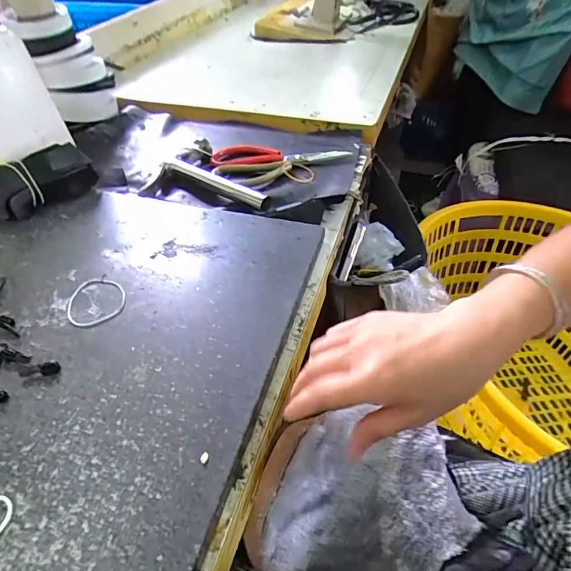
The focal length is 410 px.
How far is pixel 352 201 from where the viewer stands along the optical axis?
1.663 feet

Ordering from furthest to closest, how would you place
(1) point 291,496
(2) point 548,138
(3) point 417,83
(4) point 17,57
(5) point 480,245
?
(3) point 417,83, (2) point 548,138, (5) point 480,245, (4) point 17,57, (1) point 291,496

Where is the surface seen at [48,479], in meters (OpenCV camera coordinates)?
(-0.149, 0.122, 0.255)

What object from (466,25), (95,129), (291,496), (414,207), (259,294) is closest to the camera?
(291,496)

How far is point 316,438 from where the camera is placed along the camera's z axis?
31.4 cm

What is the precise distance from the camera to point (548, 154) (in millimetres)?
1129

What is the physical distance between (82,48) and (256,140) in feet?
1.041

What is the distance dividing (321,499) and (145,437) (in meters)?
0.154

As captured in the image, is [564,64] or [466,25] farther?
[466,25]

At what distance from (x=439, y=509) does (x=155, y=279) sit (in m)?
0.311

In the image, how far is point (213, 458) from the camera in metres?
0.262

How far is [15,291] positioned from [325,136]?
0.463m

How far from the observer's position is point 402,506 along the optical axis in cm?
32.5

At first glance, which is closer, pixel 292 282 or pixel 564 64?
pixel 292 282

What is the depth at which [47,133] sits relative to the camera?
530 millimetres

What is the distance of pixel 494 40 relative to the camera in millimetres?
1292

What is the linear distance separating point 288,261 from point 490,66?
4.236 ft

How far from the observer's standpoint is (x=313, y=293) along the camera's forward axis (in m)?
0.395

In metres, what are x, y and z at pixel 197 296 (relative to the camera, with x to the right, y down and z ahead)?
(-0.080, 0.010, 0.370)

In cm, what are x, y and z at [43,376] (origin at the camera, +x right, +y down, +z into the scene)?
(-18.5, 6.9, 31.0)

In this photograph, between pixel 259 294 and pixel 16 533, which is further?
pixel 259 294

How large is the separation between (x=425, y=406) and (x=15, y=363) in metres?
0.305

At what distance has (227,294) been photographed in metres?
0.370
